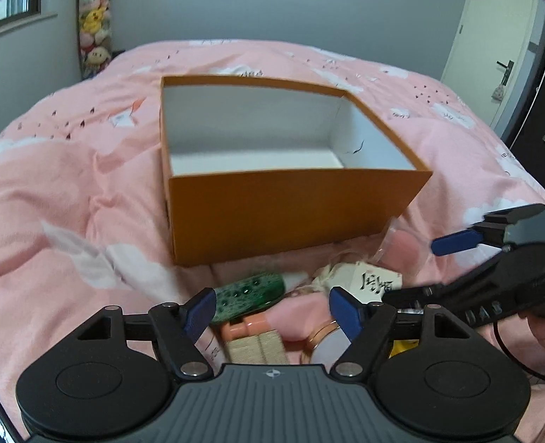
Q1. Tell me the distance from the camera to the point seen at (250, 294). (in cm) Just the number.
A1. 23.0

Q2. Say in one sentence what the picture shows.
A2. The picture shows an empty open box and a group of small colourful items on a pink floral quilt, with a black robotic gripper in the foreground.

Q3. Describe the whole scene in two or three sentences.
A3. An open, empty box with brown-orange outer sides and a pale interior sits on a pink floral quilt. In front of it is a cluster of small items in green, pink, white and yellow, partly hidden by black gripper parts along the bottom and right. A plain grey-blue wall is behind, with part of a light-coloured door at the upper right.

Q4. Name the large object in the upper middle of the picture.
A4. It is an open, empty box with brown-orange outer sides and a pale interior.

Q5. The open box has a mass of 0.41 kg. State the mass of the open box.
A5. The open box has a mass of 0.41 kg.

